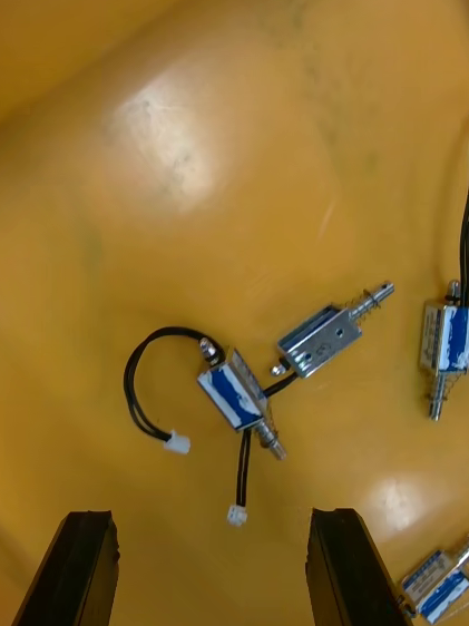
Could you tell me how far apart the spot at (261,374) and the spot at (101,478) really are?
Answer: 8 centimetres
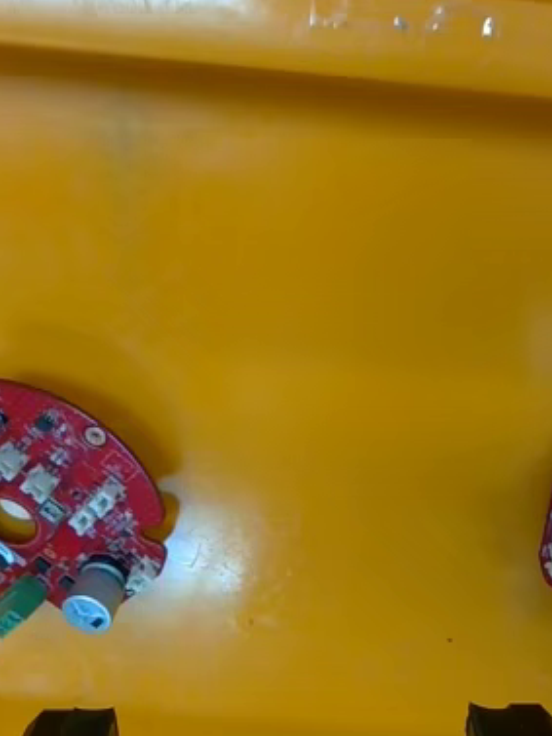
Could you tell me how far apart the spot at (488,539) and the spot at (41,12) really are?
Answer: 20 centimetres
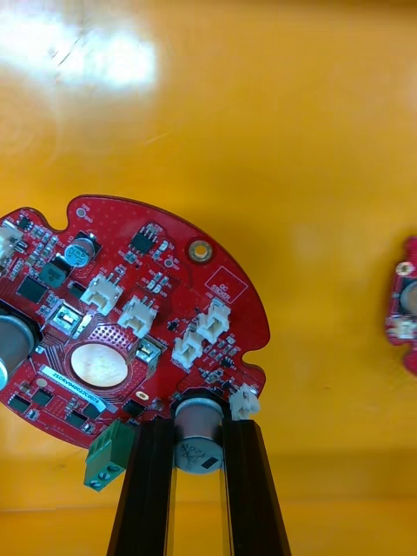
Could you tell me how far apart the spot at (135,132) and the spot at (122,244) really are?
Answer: 6 centimetres
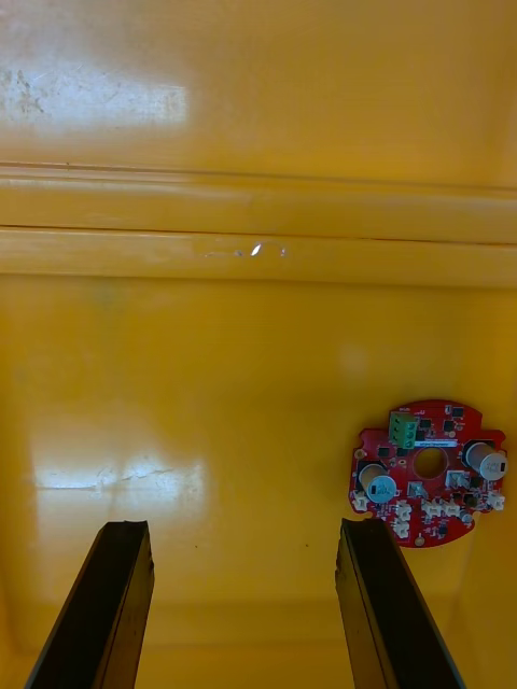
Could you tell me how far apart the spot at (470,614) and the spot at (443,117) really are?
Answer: 30 centimetres
